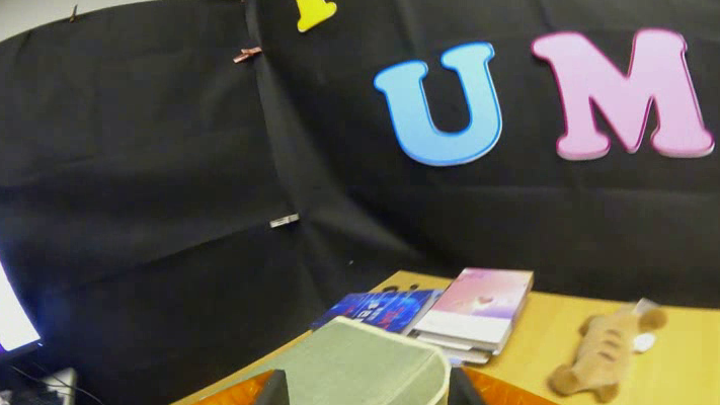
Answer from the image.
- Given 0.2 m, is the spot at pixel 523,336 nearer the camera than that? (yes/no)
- no
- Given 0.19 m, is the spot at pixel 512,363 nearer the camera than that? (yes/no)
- no
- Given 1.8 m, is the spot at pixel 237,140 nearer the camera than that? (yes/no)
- yes
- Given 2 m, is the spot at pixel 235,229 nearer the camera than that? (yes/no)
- yes
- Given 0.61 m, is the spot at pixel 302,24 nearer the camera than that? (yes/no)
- no
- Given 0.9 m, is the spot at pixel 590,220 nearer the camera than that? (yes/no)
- yes
